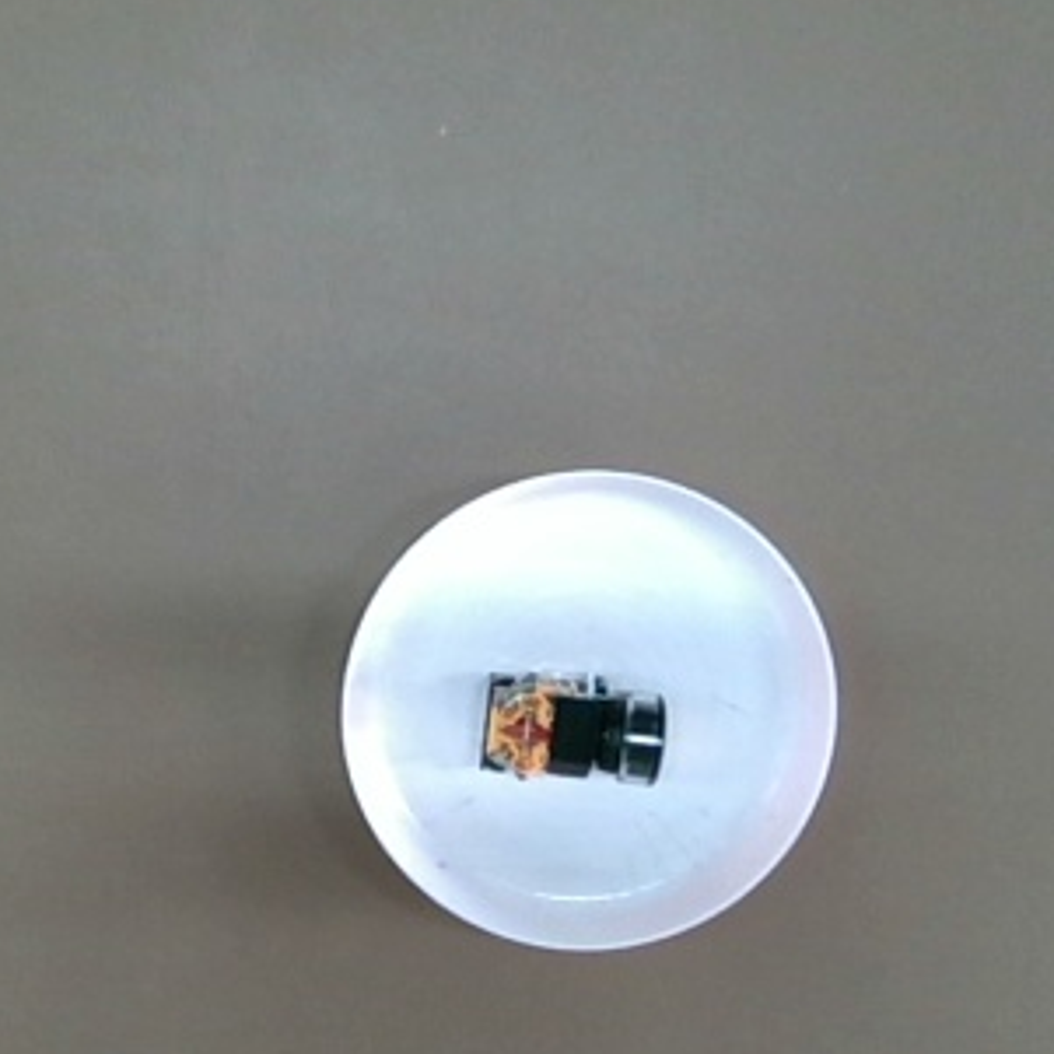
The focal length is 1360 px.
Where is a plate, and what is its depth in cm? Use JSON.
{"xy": [597, 579], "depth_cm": 51.3}
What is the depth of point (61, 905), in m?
0.548
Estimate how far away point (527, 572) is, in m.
0.513
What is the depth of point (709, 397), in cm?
50.5
